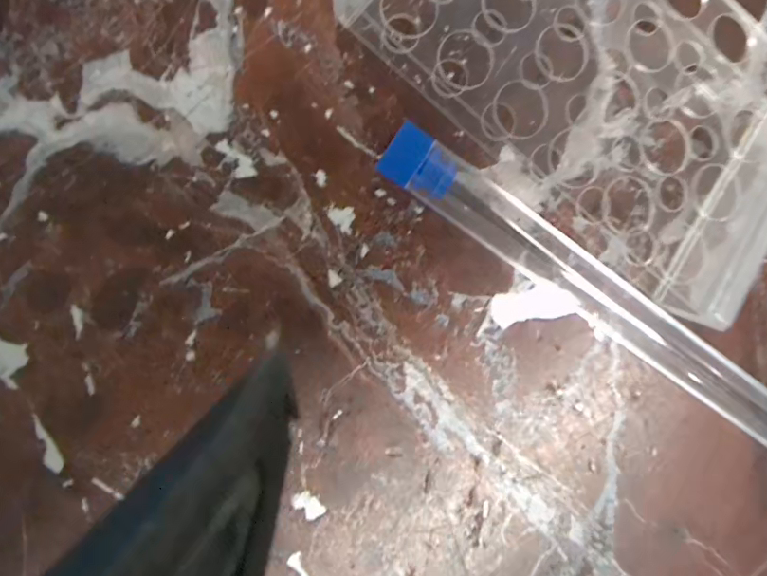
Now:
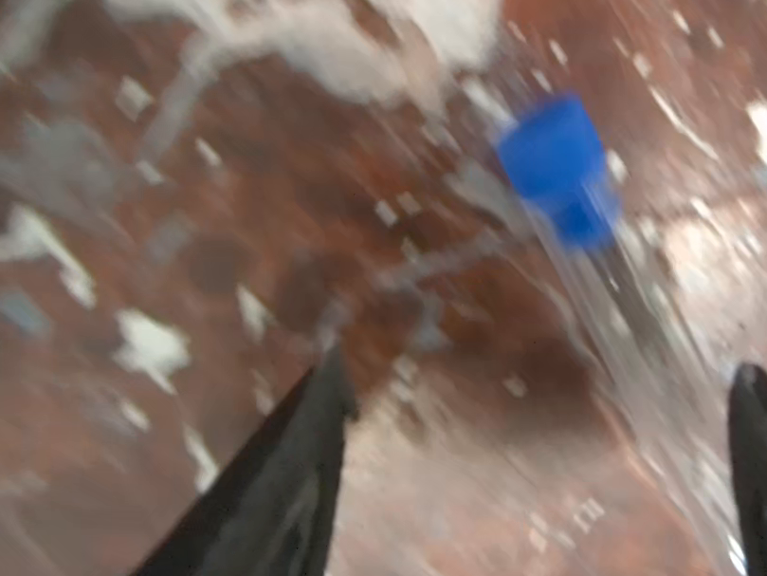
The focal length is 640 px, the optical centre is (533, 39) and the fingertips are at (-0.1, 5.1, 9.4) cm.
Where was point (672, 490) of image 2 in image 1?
[390, 388]
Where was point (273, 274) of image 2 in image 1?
[91, 290]
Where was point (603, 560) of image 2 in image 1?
[349, 450]
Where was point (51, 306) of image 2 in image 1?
out of view
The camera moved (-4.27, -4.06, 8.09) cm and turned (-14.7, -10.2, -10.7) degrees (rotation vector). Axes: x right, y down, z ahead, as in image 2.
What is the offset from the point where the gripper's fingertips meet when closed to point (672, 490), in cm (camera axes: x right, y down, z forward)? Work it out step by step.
Same point in image 1: (390, 388)
Lens distortion: small
Corrected for the turn = (390, 388) rotated by (14.7, 10.2, 10.7) degrees = (473, 174)
Shift in y = 174 - 490 = -316 px
Pixels from centre = 174 - 39 = 135 px
Depth = (focal length × move down - pixels from centre × move ahead) / shift = (640 × (-4.06) - 135 × 8.09) / (-316) = (-2598.4 - 1092.15) / (-316) = -3690.55 / (-316) = 11.7 cm
Right of the camera ≈ 2.5 cm
Down from the camera ≈ 7.7 cm
From the fingertips = (right, down, depth) - fingertips = (2.5, 7.7, 11.7) - (-0.1, 5.1, 9.4) = (2.6, 2.6, 2.3) cm
Between the fingers? no
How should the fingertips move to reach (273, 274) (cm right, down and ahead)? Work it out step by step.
Same point in image 1: (91, 290)
Lens distortion: small
Corrected for the turn = (91, 290) rotated by (14.7, 10.2, 10.7) degrees = (239, 37)
Shift in y = 37 - 274 = -237 px
Pixels from centre = 37 - 39 = -2 px
Depth = (focal length × move down - pixels from centre × move ahead) / shift = (640 × (-4.06) - (-2) × 8.09) / (-237) = (-2598.4 - (-16.18)) / (-237) = -2582.22 / (-237) = 10.9 cm
Right of the camera ≈ -4.4 cm
Down from the camera ≈ 3.7 cm
From the fingertips = (right, down, depth) - fingertips = (-4.4, 3.7, 10.9) - (-0.1, 5.1, 9.4) = (-4.3, -1.4, 1.5) cm
Between the fingers? no
